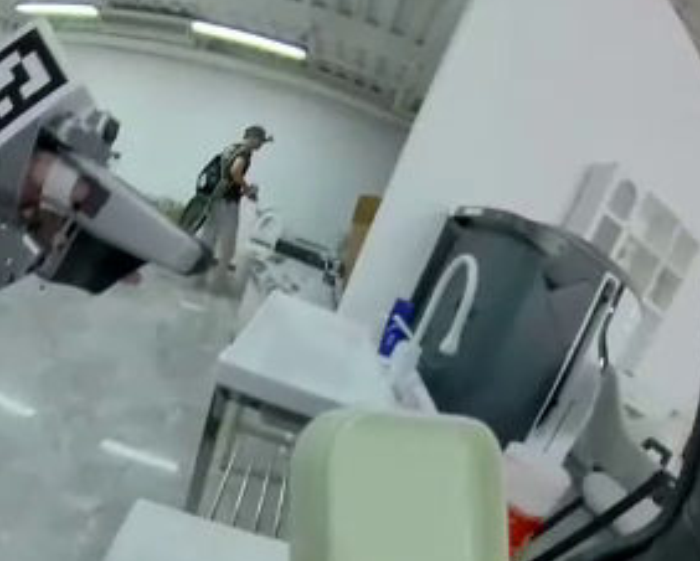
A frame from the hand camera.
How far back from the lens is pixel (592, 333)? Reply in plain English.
It's roughly 3.7 feet from the lens.
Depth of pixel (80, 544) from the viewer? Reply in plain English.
2.5 feet or so.
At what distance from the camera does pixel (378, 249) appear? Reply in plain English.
Estimated at 5.3 feet.
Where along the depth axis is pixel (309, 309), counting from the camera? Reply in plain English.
Roughly 4.3 feet.
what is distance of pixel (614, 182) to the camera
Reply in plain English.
7.1 feet from the camera.
